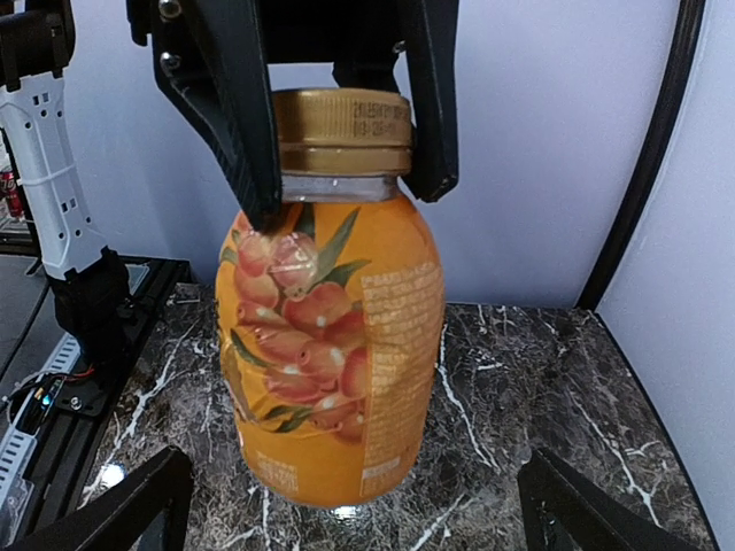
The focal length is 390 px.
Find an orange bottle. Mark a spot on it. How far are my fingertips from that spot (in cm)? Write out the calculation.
Where the fingertips would meet: at (358, 476), depth: about 9.4 cm
Orange bottle: at (330, 301), depth: about 8.1 cm
Forward = object depth - fingertip depth = 8.1 - 9.4 = -1.3 cm
Right of the fingertips: about -0.6 cm
Down from the fingertips: about -4.7 cm
Straight-line distance = sqrt(forward^2 + right^2 + down^2) = sqrt((-1.3)^2 + (-0.6)^2 + (-4.7)^2) = 4.9 cm
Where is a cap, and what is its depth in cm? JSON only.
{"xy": [335, 131], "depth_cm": 7.9}
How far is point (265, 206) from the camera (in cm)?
7.7
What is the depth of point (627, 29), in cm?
39.3
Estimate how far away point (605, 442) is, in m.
0.395
